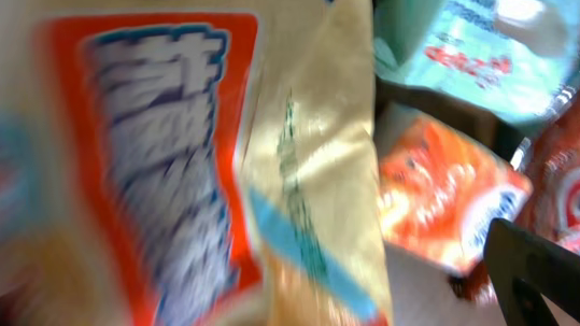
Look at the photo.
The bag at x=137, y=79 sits 2.6 in from the camera.
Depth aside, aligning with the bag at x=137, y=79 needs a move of 1.2 in to the left and 2.1 in up.
